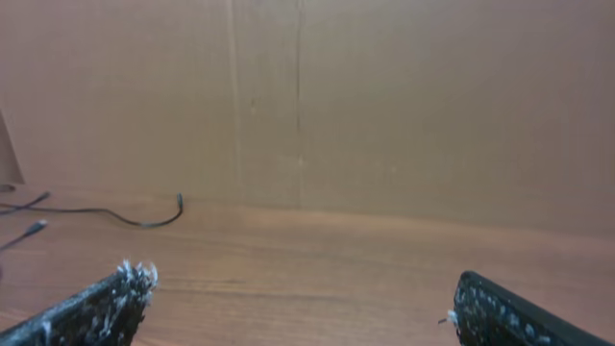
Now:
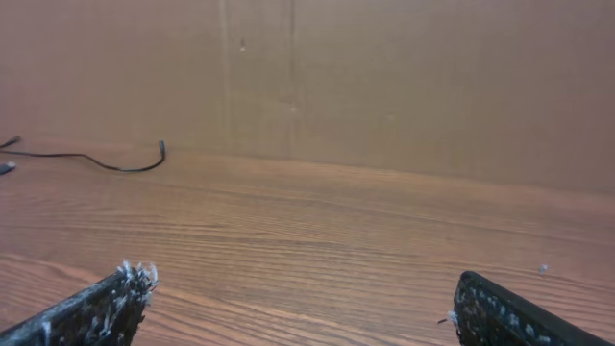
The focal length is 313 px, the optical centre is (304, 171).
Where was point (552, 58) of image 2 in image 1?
[539, 112]
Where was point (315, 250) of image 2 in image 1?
[327, 305]
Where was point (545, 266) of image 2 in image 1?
hidden
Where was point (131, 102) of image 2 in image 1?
[150, 157]
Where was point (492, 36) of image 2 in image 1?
[482, 94]
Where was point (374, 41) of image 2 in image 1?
[374, 101]
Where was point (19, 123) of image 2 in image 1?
[47, 178]
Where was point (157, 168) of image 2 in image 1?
[175, 222]
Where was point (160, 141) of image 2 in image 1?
[178, 194]
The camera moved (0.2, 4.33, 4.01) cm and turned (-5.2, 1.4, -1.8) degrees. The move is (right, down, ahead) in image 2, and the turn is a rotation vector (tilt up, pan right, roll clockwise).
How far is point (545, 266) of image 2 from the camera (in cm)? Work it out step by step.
In image 1: hidden, so can't triangulate
Depth by eye ≈ 37.7 cm
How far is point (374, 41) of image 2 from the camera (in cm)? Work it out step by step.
In image 1: (374, 101)
Lens distortion: small
Corrected for the turn = (374, 101) rotated by (5.2, -1.4, 1.8) degrees = (370, 73)
Shift in y = 73 - 41 = 32 px
Pixels from centre = 73 - 171 = -98 px
Depth = (focal length · move down - pixels from centre · move ahead) / shift = (313 · 4.33 - (-98) · 4.01) / 32 = (1355.29 - (-392.98)) / 32 = 1748.27 / 32 = 54.6 cm
